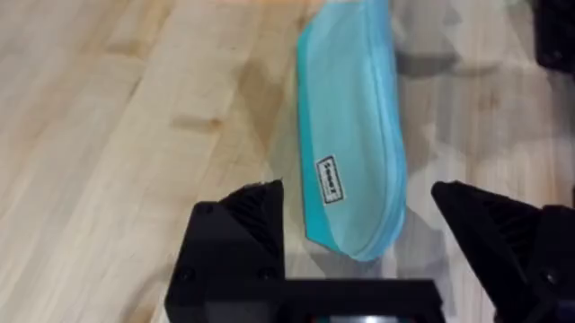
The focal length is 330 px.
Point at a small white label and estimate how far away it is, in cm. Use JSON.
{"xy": [332, 189], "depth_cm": 22.8}
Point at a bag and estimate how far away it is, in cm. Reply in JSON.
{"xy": [350, 130], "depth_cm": 21.2}
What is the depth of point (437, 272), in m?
0.260
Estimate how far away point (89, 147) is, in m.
0.284
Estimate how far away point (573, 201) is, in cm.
28.7
